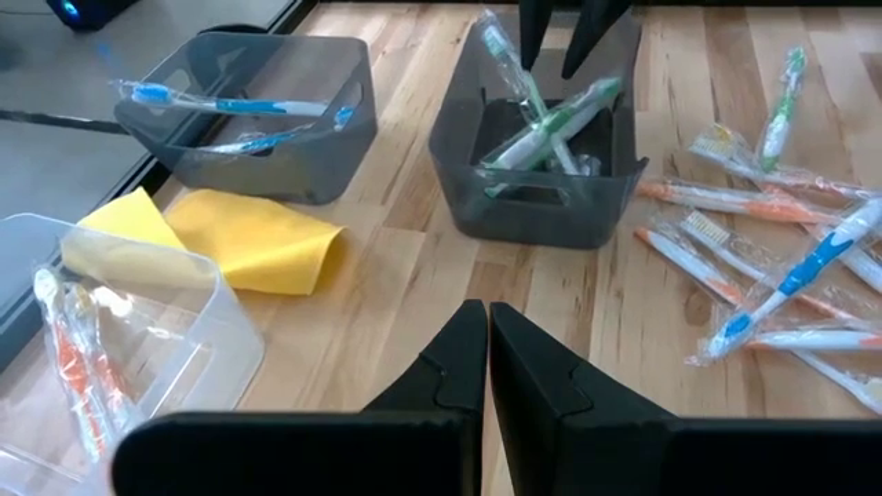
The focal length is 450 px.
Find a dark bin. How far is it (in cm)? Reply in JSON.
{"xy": [228, 66], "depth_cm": 47.2}
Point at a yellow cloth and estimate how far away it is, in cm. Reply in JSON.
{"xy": [270, 266], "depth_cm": 31.5}
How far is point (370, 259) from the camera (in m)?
0.351
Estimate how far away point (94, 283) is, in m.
0.335
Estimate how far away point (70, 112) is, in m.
2.153
